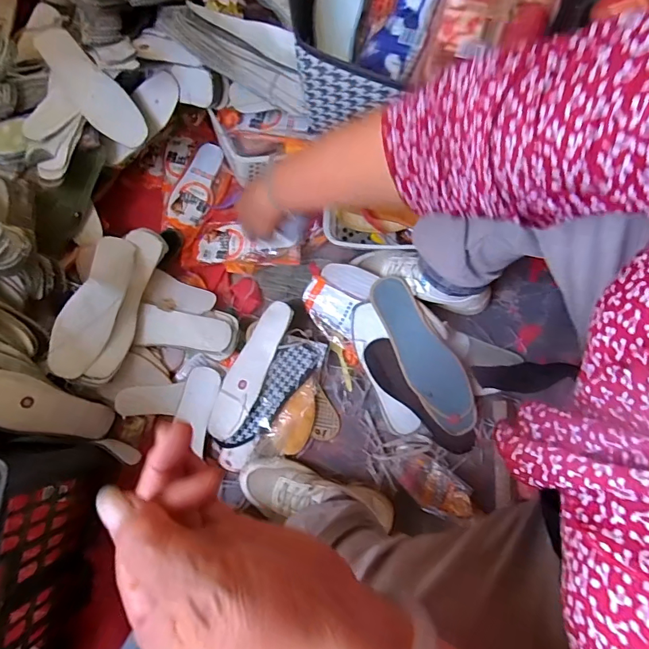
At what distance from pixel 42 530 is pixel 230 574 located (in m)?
0.547

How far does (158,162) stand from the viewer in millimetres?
828

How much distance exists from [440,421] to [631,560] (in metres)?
0.513

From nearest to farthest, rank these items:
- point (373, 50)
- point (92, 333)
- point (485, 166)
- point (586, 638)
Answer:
point (586, 638) → point (485, 166) → point (373, 50) → point (92, 333)

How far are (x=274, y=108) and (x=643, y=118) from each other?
0.598m

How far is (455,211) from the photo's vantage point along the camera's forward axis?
344mm

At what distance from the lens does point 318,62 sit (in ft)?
1.705

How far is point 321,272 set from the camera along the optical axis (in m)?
0.765

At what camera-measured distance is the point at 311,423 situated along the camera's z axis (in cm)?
71.3

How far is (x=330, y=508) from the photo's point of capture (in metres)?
0.557

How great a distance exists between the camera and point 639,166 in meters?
0.207

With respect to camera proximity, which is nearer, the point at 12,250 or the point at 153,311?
the point at 12,250

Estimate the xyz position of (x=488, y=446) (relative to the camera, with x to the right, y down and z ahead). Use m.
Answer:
(0.270, 0.201, 0.725)

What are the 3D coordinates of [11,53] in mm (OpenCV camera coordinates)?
(-488, -423, 686)

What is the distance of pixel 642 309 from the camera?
0.241m

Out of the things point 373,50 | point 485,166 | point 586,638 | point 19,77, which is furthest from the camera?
point 19,77

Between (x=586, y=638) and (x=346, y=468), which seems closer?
(x=586, y=638)

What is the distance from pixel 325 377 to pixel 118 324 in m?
0.336

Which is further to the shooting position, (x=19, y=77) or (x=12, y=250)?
(x=19, y=77)

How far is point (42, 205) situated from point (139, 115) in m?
0.219

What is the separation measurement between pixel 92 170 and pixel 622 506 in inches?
31.78

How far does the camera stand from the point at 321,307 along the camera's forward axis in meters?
0.758

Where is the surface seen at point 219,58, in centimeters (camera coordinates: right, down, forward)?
(-15.6, -39.5, 65.3)
